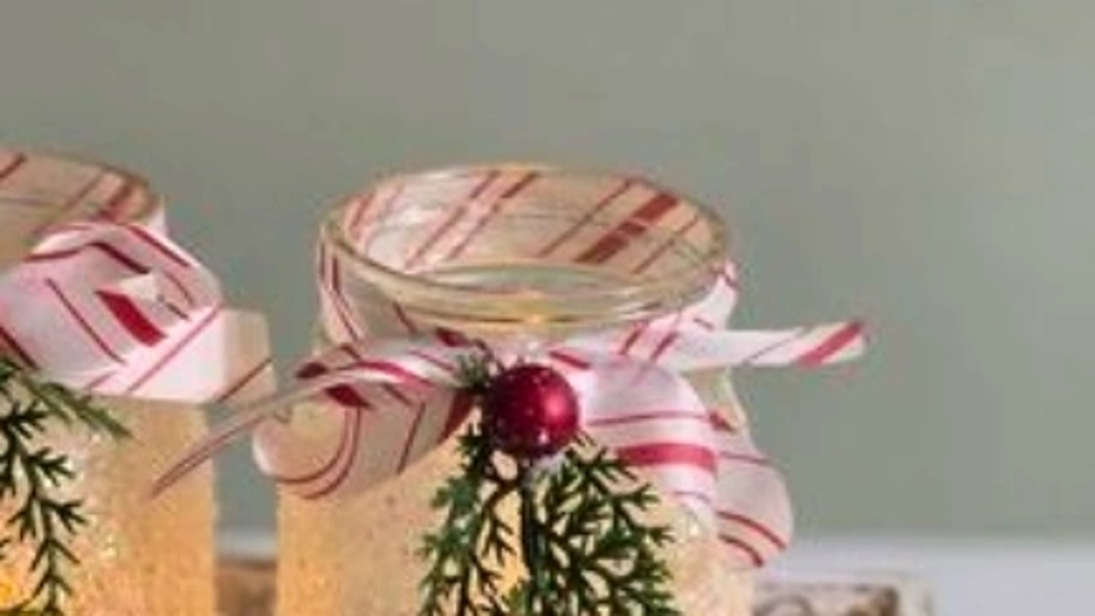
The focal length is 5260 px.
straight-line distance the surface at (211,366) to the surface at (396,574) (mm) = 47
the striped ribbon bow near (604,386) z-depth (mm) = 809
the surface at (396,574) camera depth (mm) = 834
dist the striped ribbon bow near (604,386) to the surface at (601,482) (mm) = 15
depth at the surface at (601,482) (mm) = 810
